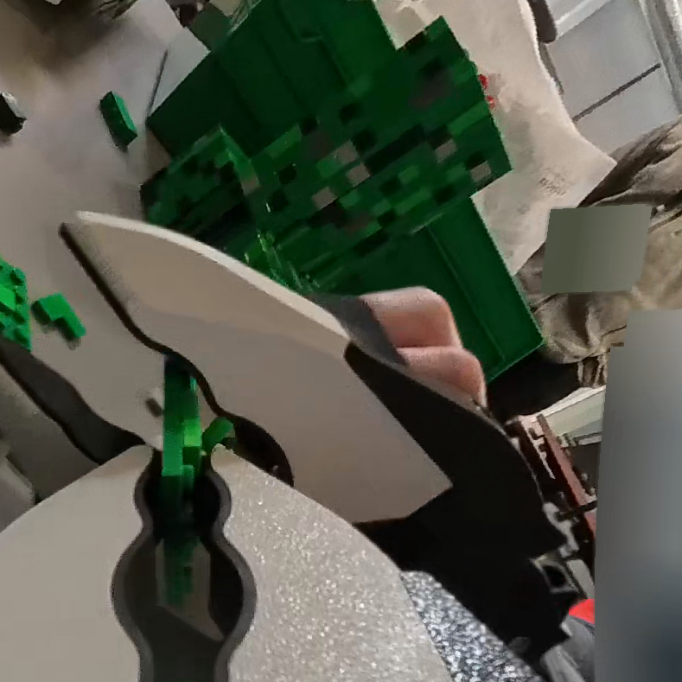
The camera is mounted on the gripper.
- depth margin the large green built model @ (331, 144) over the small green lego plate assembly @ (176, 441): 7.8 in
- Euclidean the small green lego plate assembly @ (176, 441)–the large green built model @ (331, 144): 8.7 in
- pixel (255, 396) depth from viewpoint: 5.3 in
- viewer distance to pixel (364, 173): 12.6 in
